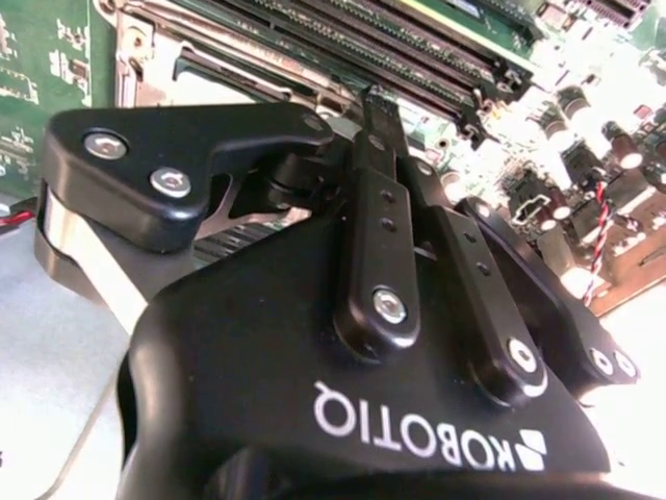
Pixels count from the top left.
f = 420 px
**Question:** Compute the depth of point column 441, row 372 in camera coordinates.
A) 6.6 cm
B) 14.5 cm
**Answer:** A) 6.6 cm

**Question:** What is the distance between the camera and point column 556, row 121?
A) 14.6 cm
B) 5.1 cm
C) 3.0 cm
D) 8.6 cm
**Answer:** A) 14.6 cm

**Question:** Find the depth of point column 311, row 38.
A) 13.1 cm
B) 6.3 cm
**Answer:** A) 13.1 cm

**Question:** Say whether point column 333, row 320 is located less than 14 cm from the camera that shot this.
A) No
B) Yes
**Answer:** B) Yes

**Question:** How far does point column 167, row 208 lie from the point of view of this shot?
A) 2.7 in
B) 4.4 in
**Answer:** A) 2.7 in

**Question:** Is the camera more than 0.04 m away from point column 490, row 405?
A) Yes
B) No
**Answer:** A) Yes

